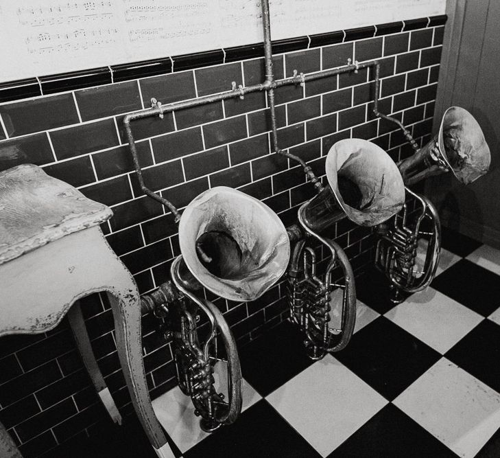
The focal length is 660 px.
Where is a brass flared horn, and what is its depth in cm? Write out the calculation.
Position in the image: (232, 244)
Opposite edges: (193, 201), (271, 285)
Size in pixels = √((271 − 193)² + (285 − 201)²) = 115 px
Real size ≈ 31.0 cm
Distance = focal length × real size / size in pixels = 660 × 31.0 / 115 = 177.9 cm
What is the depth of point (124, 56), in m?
1.82
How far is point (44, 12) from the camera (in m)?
1.68
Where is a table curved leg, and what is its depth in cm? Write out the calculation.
Position in the image: (90, 360)
Opposite edges: (71, 306), (118, 423)
Size in pixels = √((118 − 71)² + (423 − 306)²) = 126 px
Real size ≈ 37.4 cm
Distance = focal length × real size / size in pixels = 660 × 37.4 / 126 = 195.9 cm
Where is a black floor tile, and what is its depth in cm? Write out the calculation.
Position in the image: (387, 356)
Opposite edges: (336, 353), (432, 364)
Size in pixels = √((432 − 336)² + (364 − 353)²) = 97 px
Real size ≈ 32.9 cm
Distance = focal length × real size / size in pixels = 660 × 32.9 / 97 = 223.9 cm
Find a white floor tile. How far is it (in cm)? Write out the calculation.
Position in the image: (434, 318)
Opposite edges: (390, 310), (474, 327)
Size in pixels = √((474 − 390)² + (327 − 310)²) = 86 px
Real size ≈ 30.9 cm
Distance = focal length × real size / size in pixels = 660 × 30.9 / 86 = 237.1 cm
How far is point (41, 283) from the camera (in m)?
1.46
